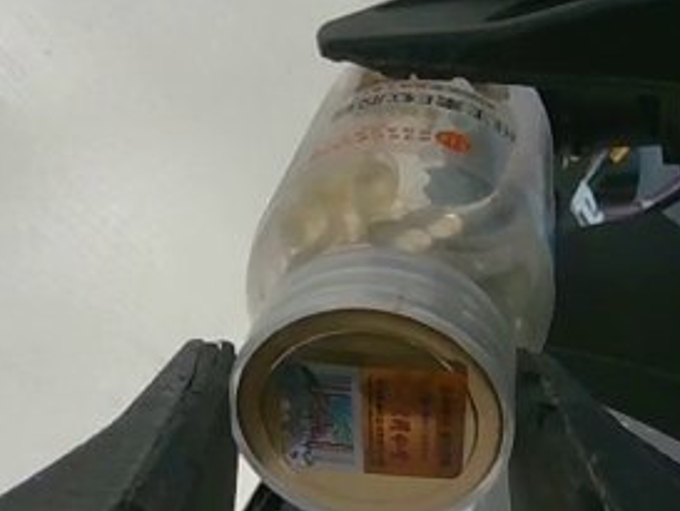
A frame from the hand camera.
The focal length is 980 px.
- lens-to-point x=13, y=429 distance: 36.8 centimetres.
- lens-to-point x=133, y=46 distance: 39.7 centimetres.
- lens-to-point x=103, y=76 distance: 38.9 centimetres.
